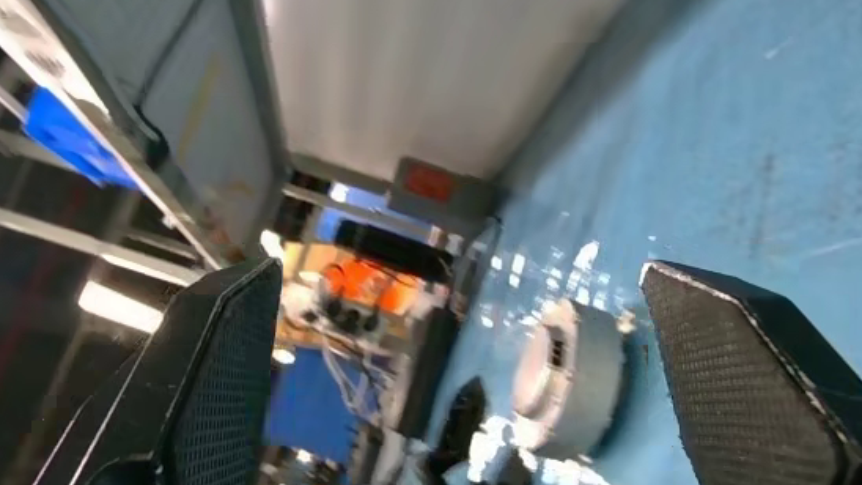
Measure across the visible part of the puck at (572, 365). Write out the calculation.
Actual size ≈ 8.7 cm
Opposite edges: (545, 456), (590, 308)
Size in pixels = √((590 - 545)² + (456 - 308)²) = 155 px
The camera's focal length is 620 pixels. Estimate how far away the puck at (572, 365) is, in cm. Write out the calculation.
Depth = focal length · actual size / size in pixels = 620 · 8.7 / 155 = 34.8 cm
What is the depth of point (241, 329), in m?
0.083
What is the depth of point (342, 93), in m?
0.936
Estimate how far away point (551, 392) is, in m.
0.338
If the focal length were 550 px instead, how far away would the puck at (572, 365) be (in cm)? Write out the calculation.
Depth = focal length · actual size / size in pixels = 550 · 8.7 / 155 = 30.9 cm
